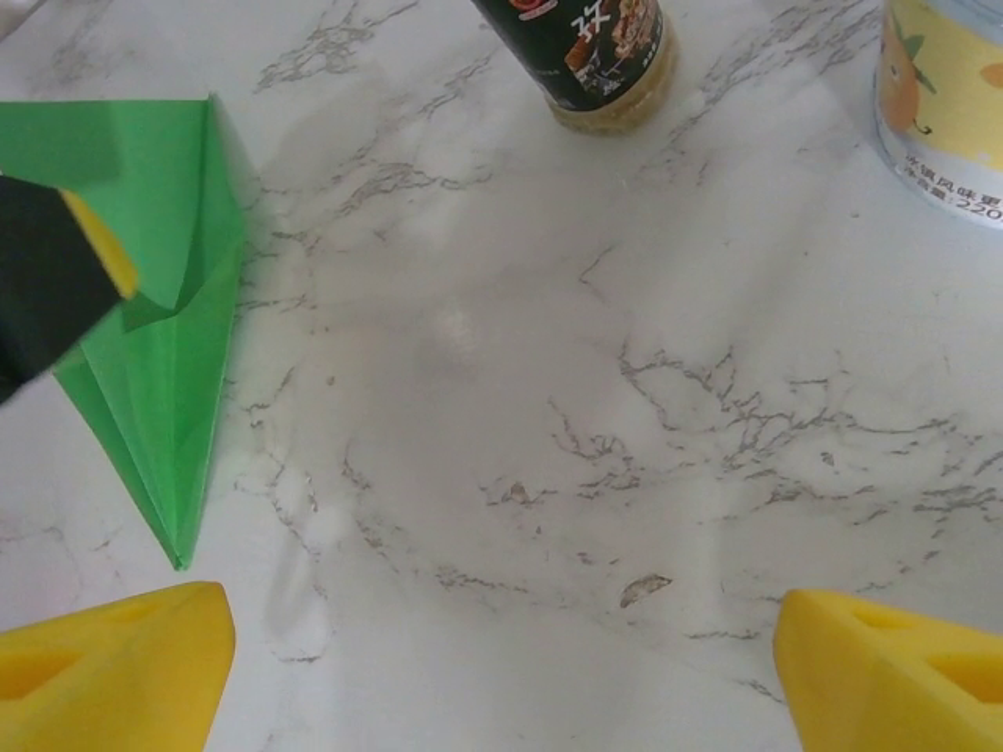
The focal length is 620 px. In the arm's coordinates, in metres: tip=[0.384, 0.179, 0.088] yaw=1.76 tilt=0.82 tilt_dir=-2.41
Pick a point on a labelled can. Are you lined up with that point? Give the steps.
Labelled can: at (948, 94)
Going straight down, the gripper lands at: (648, 585)
Gap right in the picture ≈ 0.070 m
Gap up in the picture ≈ 0.086 m
Picture right, in the arm's axes = (cos(yaw), sin(yaw)) = (cos(1.76), sin(1.76)) = (-0.188, 0.982)
Picture up, in the arm's axes = (-sin(yaw), cos(yaw)) = (-0.982, -0.188)
Move = gap right × picture right + gap up × picture up = 0.070 × (-0.188, 0.982) + 0.086 × (-0.982, -0.188) = (-0.098, 0.053) m
Target = tip + move = (0.384, 0.179) + (-0.098, 0.053) = (0.286, 0.232) m
Length of the move = √((-0.098)² + 0.053²) = 0.111 m
Lined up (within 0.02 m)? 0.111 ≥ 0.02, so no
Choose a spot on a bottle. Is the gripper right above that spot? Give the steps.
Bottle: at (588, 55)
Going straight down, the gripper lands at: (648, 585)
Gap right in the picture ≈ 0.005 m, ignoring height (the point only appears left of the landing spot because of the viewpoint)
Gap up in the picture ≈ 0.126 m
Picture right, in the arm's axes = (cos(yaw), sin(yaw)) = (cos(1.76), sin(1.76)) = (-0.188, 0.982)
Picture up, in the arm's axes = (-sin(yaw), cos(yaw)) = (-0.982, -0.188)
Move = gap right × picture right + gap up × picture up = 0.005 × (-0.188, 0.982) + 0.126 × (-0.982, -0.188) = (-0.125, -0.019) m
Target = tip + move = (0.384, 0.179) + (-0.125, -0.019) = (0.259, 0.160) m
Length of the move = √((-0.125)² + (-0.019)²) = 0.126 m
Lined up (within 0.02 m)? 0.126 ≥ 0.02, so no
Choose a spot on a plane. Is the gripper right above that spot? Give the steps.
Plane: at (157, 361)
Going straight down, the gripper lands at: (648, 585)
Gap right in the picture ≈ -0.187 m
Gap up in the picture ≈ 0.080 m
Picture right, in the arm's axes = (cos(yaw), sin(yaw)) = (cos(1.76), sin(1.76)) = (-0.188, 0.982)
Picture up, in the arm's axes = (-sin(yaw), cos(yaw)) = (-0.982, -0.188)
Move = gap right × picture right + gap up × picture up = -0.187 × (-0.188, 0.982) + 0.080 × (-0.982, -0.188) = (-0.043, -0.199) m
Target = tip + move = (0.384, 0.179) + (-0.043, -0.199) = (0.341, -0.020) m
Length of the move = √((-0.043)² + (-0.199)²) = 0.204 m
Lined up (within 0.02 m)? 0.204 ≥ 0.02, so no
